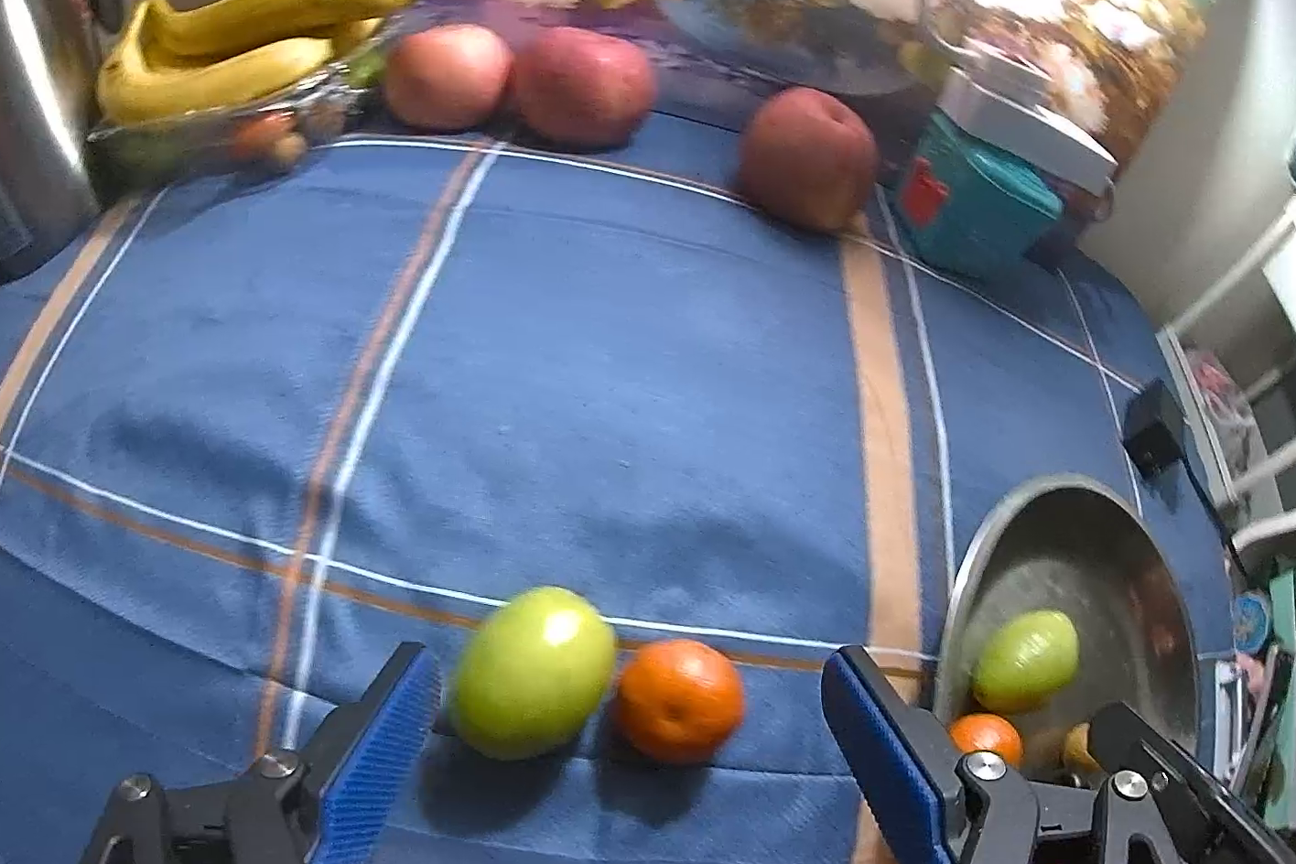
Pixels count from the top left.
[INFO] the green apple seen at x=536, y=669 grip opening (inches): 1.5
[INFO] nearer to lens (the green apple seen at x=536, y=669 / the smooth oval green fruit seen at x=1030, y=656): green apple
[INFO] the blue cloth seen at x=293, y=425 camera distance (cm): 17.9
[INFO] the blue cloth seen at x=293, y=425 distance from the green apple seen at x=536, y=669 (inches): 5.1
